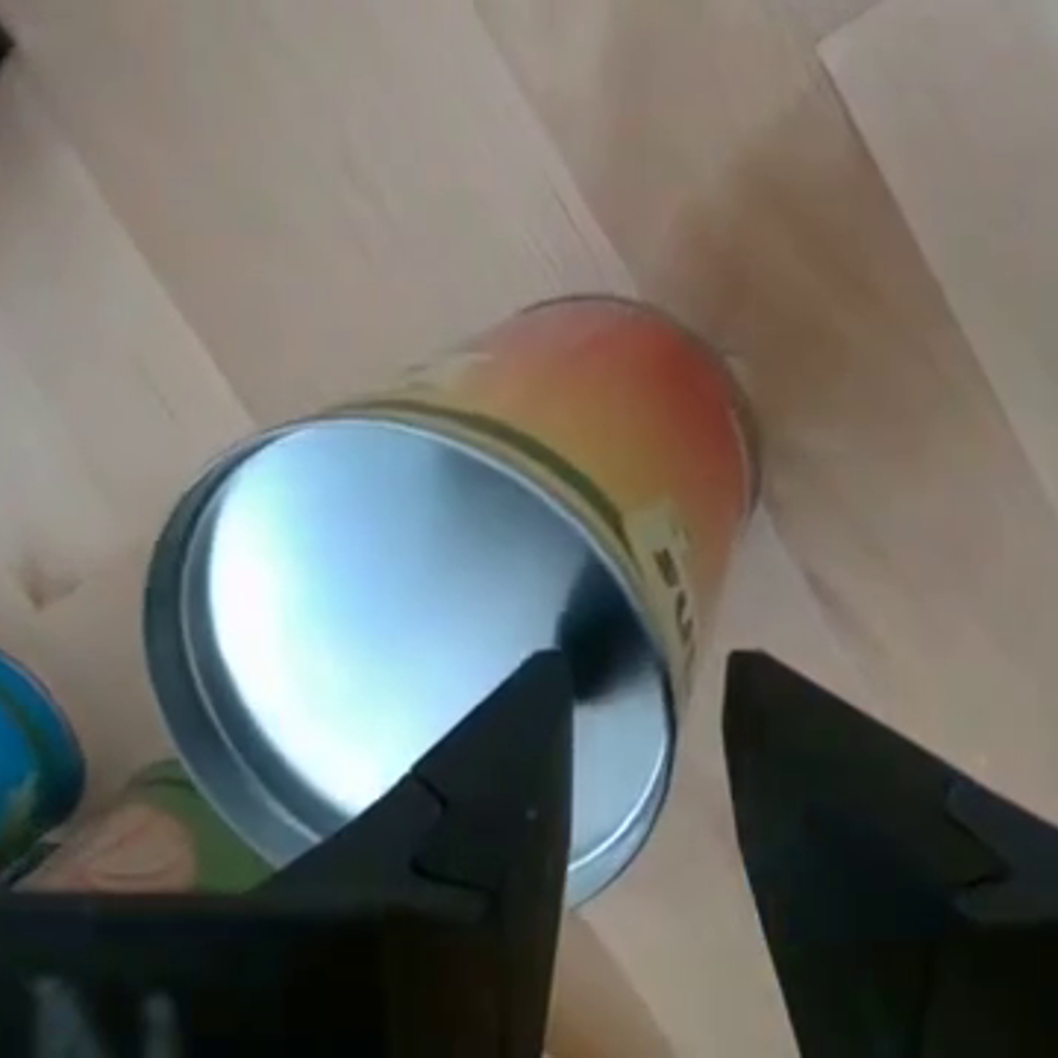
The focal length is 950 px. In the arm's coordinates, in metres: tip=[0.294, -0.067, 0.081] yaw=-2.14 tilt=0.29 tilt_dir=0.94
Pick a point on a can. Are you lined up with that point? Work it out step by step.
Can: at (480, 518)
Spot straight below the gripper: (660, 688)
Gap right in the picture ≈ -0.023 m
Gap up in the picture ≈ 0.019 m
Picture right, in the arm's axes = (cos(yaw), sin(yaw)) = (cos(-2.14), sin(-2.14)) = (-0.539, -0.842)
Picture up, in the arm's axes = (-sin(yaw), cos(yaw)) = (0.842, -0.539)
Move = gap right × picture right + gap up × picture up = -0.023 × (-0.539, -0.842) + 0.019 × (0.842, -0.539) = (0.028, 0.009) m
Goal = tip + move = (0.294, -0.067) + (0.028, 0.009) = (0.322, -0.058) m
Length of the move = √(0.028² + 0.009²) = 0.029 m
Lined up (within 0.02 m)? 0.029 ≥ 0.02, so no
